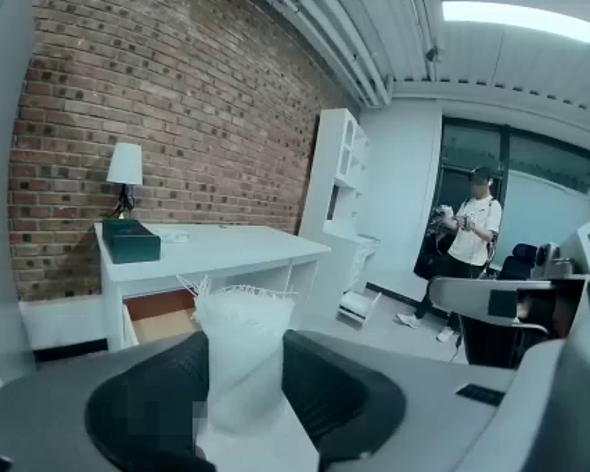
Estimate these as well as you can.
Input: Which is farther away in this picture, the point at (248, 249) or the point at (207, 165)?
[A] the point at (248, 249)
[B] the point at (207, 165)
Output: [B]
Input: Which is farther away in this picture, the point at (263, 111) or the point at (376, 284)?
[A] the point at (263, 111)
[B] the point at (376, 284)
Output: [B]
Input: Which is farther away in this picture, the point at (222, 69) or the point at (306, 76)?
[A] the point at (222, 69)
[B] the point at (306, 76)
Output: [B]
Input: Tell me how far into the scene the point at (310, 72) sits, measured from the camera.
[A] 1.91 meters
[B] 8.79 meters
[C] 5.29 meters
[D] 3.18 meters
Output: [A]
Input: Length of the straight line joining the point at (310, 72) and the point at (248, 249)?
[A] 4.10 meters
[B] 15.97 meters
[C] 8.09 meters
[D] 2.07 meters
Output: [D]
